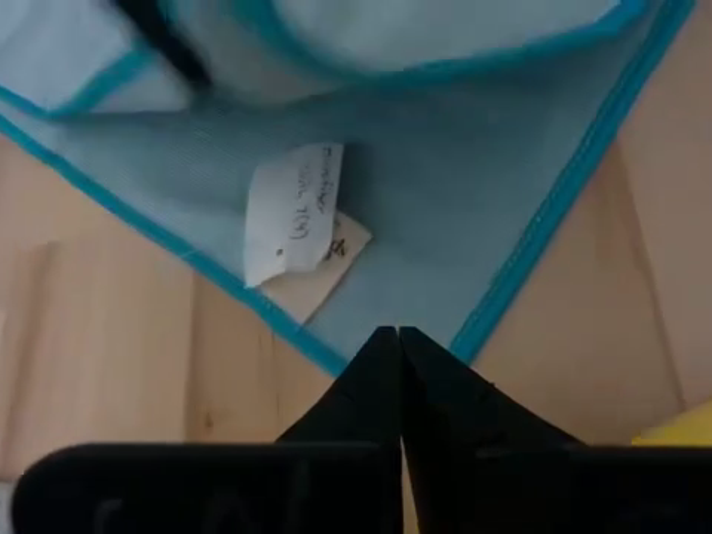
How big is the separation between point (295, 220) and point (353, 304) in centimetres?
3.8

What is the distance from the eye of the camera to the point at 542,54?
15.3 centimetres

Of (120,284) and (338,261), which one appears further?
(120,284)

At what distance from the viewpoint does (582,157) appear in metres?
0.137

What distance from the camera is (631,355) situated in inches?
4.61

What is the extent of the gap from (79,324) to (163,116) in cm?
9.0

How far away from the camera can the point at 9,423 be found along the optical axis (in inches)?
6.95

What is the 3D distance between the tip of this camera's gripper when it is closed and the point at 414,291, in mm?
35

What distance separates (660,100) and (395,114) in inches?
3.09

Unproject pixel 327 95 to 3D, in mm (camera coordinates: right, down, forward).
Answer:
(-11, -63, 176)

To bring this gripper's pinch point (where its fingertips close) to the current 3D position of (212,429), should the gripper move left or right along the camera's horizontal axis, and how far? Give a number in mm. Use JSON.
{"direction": "left", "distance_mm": 56}

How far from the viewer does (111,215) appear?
0.634 ft

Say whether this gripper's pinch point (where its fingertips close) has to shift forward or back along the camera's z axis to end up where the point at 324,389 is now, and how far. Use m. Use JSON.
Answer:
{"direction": "forward", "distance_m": 0.032}

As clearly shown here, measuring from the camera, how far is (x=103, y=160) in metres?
0.205

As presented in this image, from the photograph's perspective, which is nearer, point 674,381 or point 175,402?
point 674,381

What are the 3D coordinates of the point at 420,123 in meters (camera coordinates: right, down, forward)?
(0.021, -0.047, 0.159)

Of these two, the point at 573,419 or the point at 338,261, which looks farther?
the point at 338,261

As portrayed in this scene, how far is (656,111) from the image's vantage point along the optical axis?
0.134 m

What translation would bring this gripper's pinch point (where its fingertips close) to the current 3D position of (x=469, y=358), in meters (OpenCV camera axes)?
(0.020, 0.004, 0.021)

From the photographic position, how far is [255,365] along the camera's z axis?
0.151 metres

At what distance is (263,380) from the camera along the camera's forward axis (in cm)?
14.8

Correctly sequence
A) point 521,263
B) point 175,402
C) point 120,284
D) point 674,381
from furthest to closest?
point 120,284 → point 175,402 → point 521,263 → point 674,381

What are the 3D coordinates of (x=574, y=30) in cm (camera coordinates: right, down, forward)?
(6.8, -7.4, 14.9)

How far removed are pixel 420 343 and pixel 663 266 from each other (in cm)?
7.2

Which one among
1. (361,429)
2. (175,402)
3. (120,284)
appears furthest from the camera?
(120,284)

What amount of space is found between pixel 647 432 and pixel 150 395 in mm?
146

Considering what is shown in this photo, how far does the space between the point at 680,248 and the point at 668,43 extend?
0.064 m
